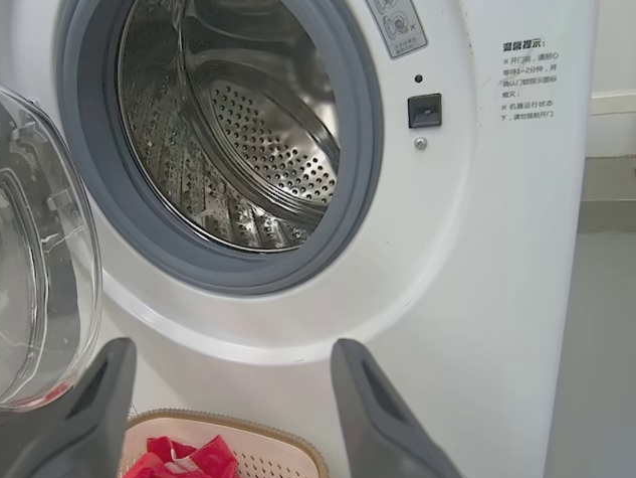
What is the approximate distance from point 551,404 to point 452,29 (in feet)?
0.926

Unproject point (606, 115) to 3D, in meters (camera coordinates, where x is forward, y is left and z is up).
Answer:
(1.078, -0.540, 0.234)

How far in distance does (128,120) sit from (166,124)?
0.362 ft

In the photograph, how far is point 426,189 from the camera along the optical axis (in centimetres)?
38.5

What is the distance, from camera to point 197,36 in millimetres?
672

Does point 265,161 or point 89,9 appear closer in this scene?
point 89,9

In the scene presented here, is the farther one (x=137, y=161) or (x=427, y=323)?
(x=137, y=161)

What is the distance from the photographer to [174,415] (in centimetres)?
56.8

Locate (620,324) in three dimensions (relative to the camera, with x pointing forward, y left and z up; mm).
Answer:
(810, -434, -127)

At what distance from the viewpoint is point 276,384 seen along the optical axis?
51.4 centimetres

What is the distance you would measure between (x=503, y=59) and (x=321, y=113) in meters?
0.416

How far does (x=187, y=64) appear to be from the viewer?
688 millimetres

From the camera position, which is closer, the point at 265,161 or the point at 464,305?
the point at 464,305

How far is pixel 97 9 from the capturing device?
0.407 m

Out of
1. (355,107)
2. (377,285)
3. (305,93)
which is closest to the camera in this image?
(355,107)

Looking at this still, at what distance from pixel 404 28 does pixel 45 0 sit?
1.047 ft

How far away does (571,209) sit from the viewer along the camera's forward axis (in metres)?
0.343

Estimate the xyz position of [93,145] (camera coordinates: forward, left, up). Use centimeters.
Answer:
(47.4, 22.6, 9.6)

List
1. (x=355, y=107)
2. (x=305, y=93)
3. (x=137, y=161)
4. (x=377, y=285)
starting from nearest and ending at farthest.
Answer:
(x=355, y=107), (x=377, y=285), (x=137, y=161), (x=305, y=93)

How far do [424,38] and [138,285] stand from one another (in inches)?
14.92

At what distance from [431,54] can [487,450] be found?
0.328 meters

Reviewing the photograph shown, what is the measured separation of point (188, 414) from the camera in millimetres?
563

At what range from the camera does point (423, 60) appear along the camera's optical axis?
34.7 cm
